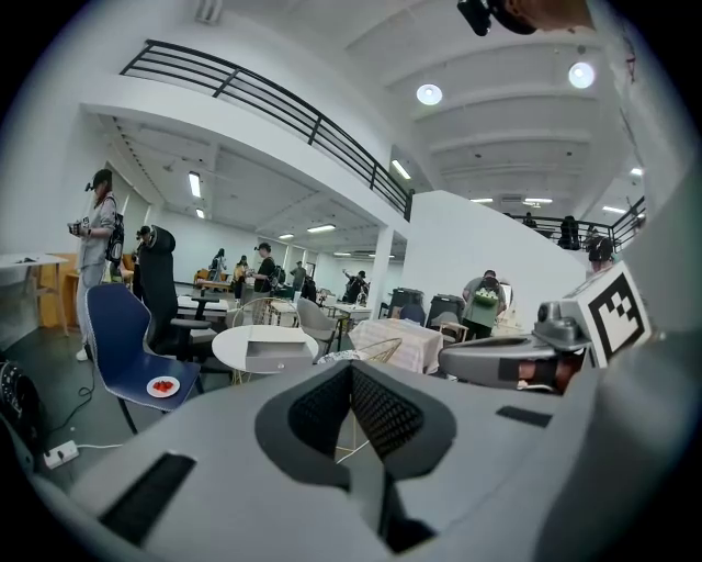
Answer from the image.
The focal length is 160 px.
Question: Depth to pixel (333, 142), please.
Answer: The depth is 2.37 m.

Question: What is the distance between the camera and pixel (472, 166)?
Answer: 4.37 m, roughly.

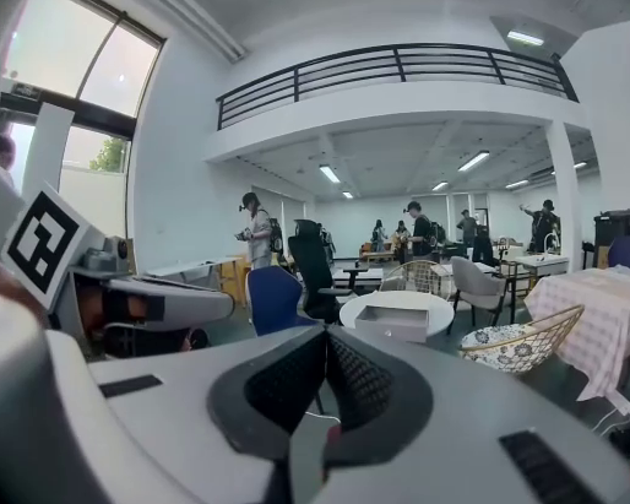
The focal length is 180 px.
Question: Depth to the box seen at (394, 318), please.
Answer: The depth is 0.65 m.

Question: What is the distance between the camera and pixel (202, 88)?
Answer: 2.26 m, roughly.

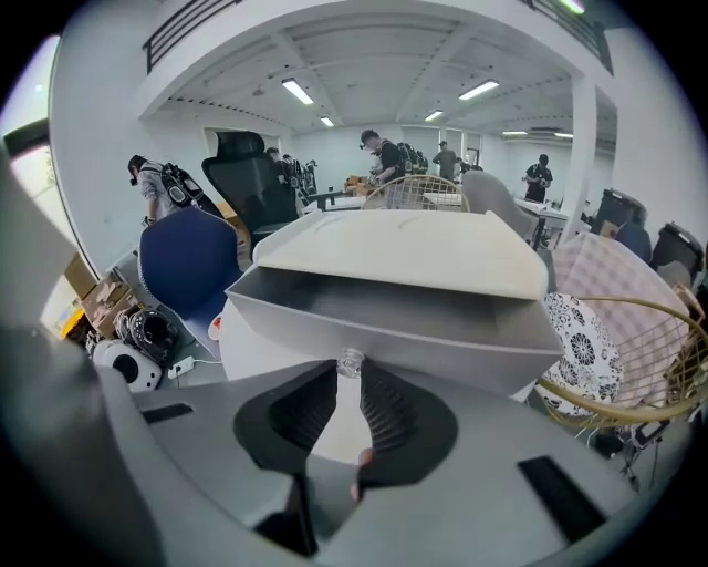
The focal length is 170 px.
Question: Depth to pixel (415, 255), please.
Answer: The depth is 0.12 m.

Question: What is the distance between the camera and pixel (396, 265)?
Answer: 0.12 m, roughly.

